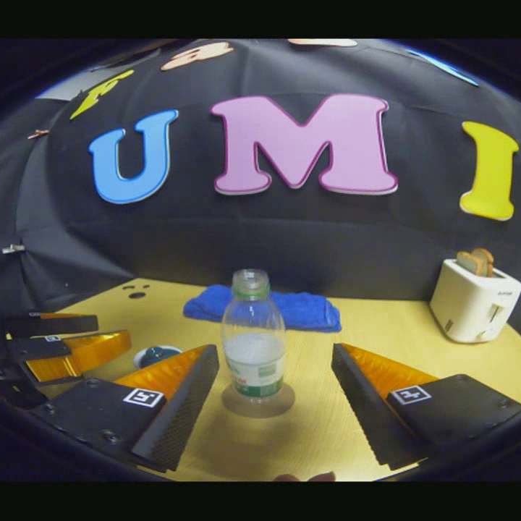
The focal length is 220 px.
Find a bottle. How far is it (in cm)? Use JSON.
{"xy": [251, 323], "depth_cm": 18.5}
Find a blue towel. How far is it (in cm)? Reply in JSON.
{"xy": [309, 312], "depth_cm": 49.6}
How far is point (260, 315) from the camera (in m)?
0.188
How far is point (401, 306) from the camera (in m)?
0.530
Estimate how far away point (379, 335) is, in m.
0.420
